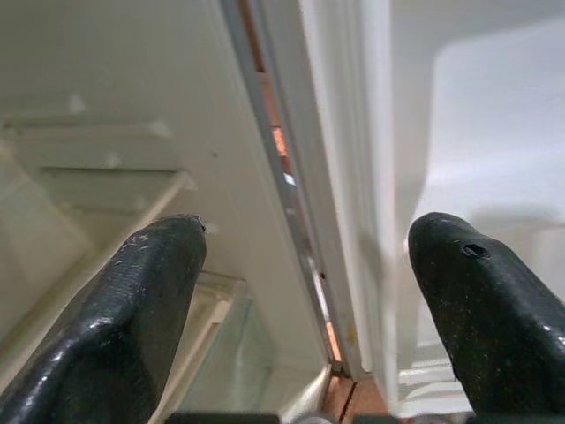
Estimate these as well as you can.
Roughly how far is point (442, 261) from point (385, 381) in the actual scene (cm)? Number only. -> 38.2
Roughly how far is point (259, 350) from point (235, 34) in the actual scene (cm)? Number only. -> 45.3
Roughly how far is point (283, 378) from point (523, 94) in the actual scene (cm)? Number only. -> 52.3
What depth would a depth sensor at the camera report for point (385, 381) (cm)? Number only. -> 41.0
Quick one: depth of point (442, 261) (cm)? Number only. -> 8.3
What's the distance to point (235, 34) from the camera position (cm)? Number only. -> 23.8
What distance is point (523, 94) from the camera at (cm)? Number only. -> 25.3
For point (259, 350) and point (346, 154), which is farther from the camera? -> point (259, 350)
